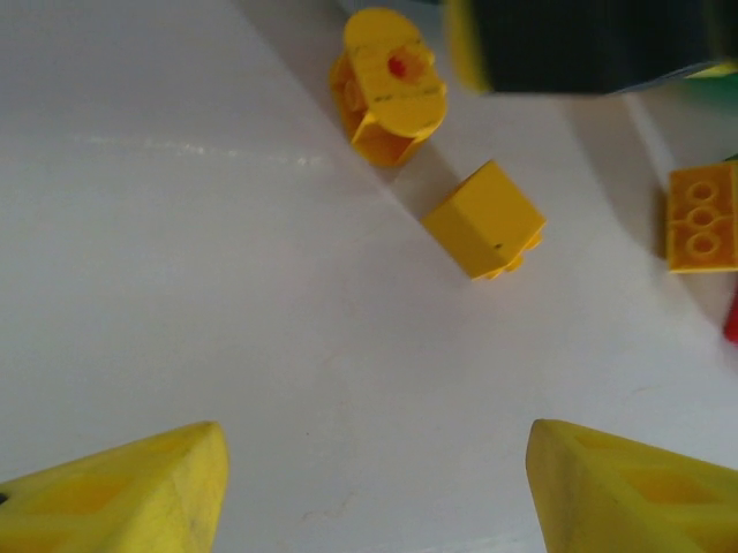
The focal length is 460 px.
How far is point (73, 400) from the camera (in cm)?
16.1
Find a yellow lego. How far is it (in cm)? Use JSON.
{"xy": [388, 89], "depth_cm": 19.3}
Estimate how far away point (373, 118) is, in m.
0.19
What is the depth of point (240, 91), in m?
0.21
